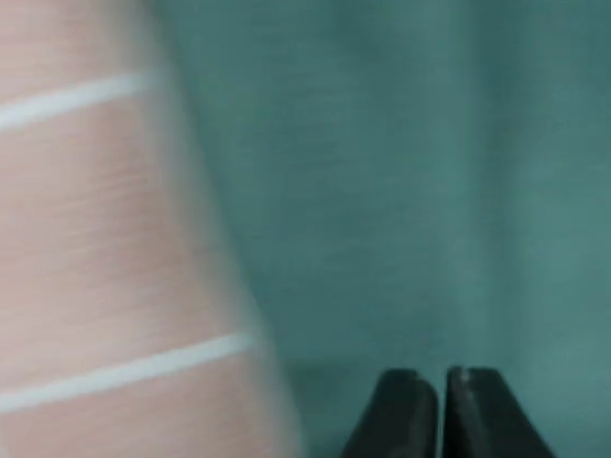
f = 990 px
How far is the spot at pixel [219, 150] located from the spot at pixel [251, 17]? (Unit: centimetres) 1.9 centimetres
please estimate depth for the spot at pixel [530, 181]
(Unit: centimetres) 13.5 centimetres
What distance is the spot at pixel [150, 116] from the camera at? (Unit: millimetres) 145 millimetres
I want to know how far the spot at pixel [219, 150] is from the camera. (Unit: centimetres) 14.3 centimetres
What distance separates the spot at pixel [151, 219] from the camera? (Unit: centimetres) 14.9 centimetres
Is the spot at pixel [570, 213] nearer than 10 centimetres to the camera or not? No
